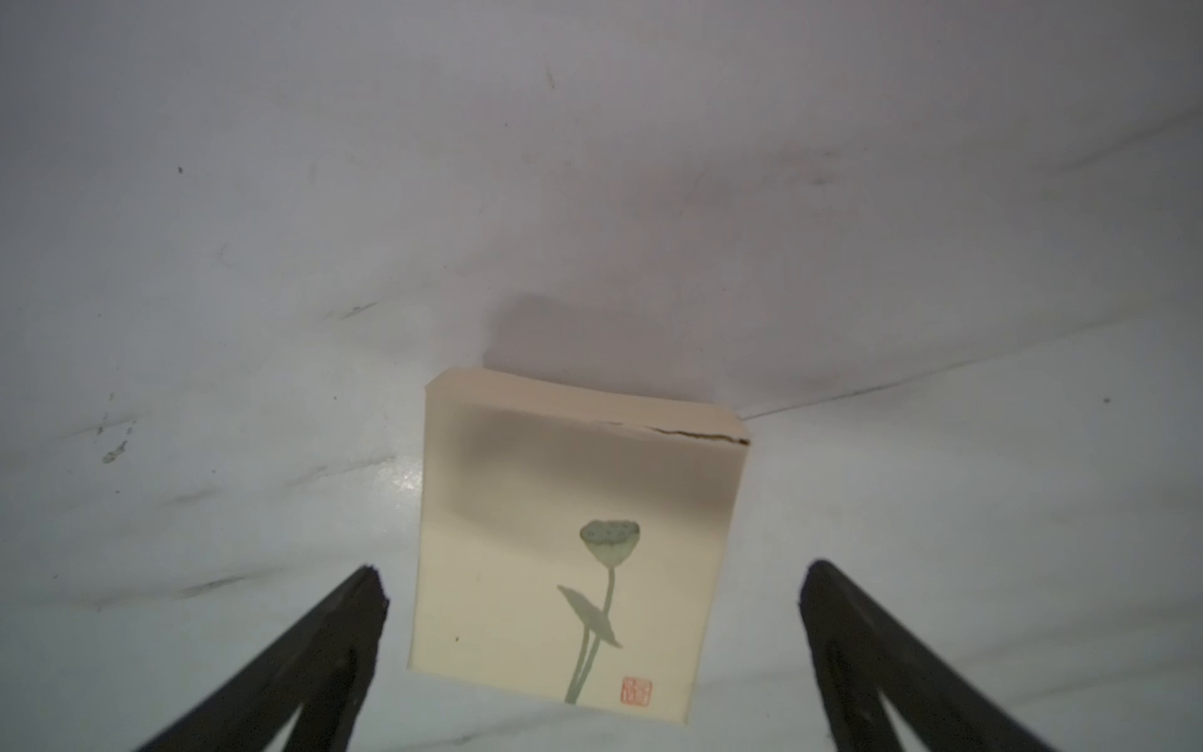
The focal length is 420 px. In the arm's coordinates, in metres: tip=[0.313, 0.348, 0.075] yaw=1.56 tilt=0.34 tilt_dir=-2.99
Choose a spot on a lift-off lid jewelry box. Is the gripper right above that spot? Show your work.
Lift-off lid jewelry box: at (571, 553)
Going straight down, the gripper lands at: (595, 547)
Gap right in the picture ≈ -0.006 m
Gap up in the picture ≈ -0.002 m
Picture right, in the arm's axes = (cos(yaw), sin(yaw)) = (cos(1.56), sin(1.56)) = (0.011, 1.000)
Picture up, in the arm's axes = (-sin(yaw), cos(yaw)) = (-1.000, 0.011)
Move = gap right · picture right + gap up · picture up = -0.006 · (0.011, 1.000) + (-0.002) · (-1.000, 0.011) = (0.002, -0.006) m
Target = tip + move = (0.313, 0.348) + (0.002, -0.006) = (0.315, 0.342) m
Distance to move = √(0.002² + (-0.006)²) = 0.006 m
Lined up (within 0.02 m)? 0.006 < 0.02, so yes
